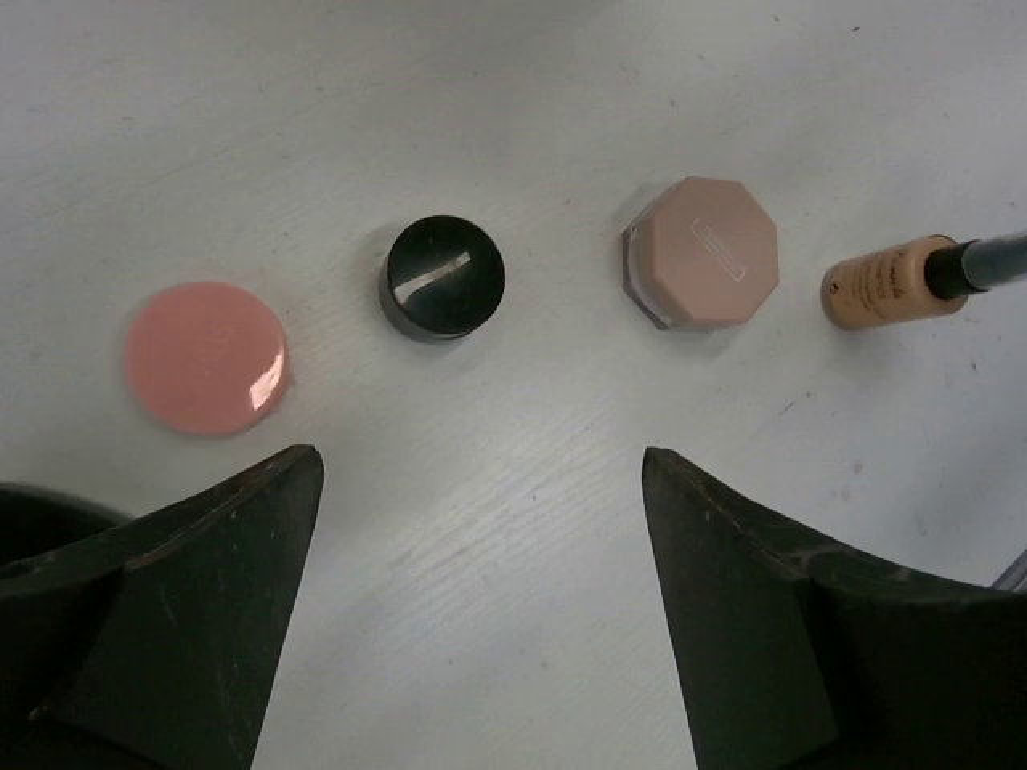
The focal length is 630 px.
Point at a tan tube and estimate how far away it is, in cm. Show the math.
Pixel: (875, 289)
Edge pixels: (883, 250), (898, 321)
Apparent size = √((898 - 883)² + (321 - 250)²) = 73 px
Actual size ≈ 3.4 cm
Depth = focal length × actual size / apparent size = 630 × 3.4 / 73 = 29.3 cm
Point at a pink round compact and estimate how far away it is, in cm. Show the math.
Pixel: (204, 348)
Edge pixels: (207, 283), (207, 435)
Apparent size = 435 - 283 = 152 px
Actual size ≈ 5.5 cm
Depth = focal length × actual size / apparent size = 630 × 5.5 / 152 = 22.8 cm
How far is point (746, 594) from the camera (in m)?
0.086
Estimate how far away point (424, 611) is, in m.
0.257
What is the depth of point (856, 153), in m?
0.335
